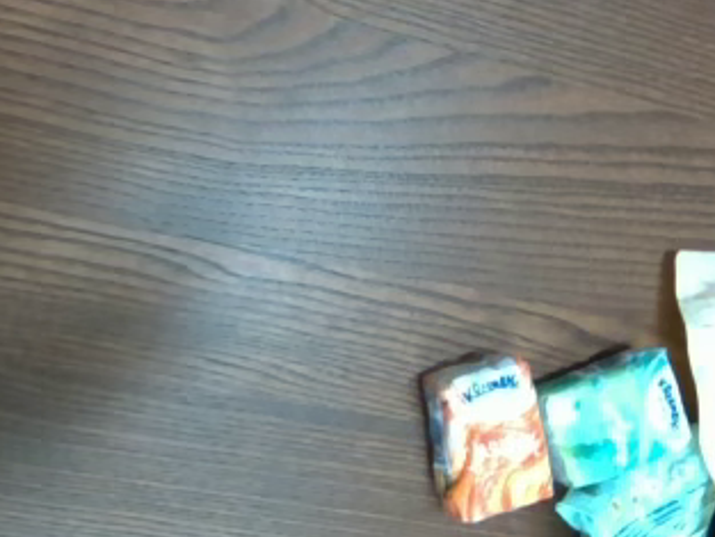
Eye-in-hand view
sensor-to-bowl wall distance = Not in view.
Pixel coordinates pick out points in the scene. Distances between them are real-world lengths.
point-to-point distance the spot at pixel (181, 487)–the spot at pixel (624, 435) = 0.227 meters.
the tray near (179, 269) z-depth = Not in view.
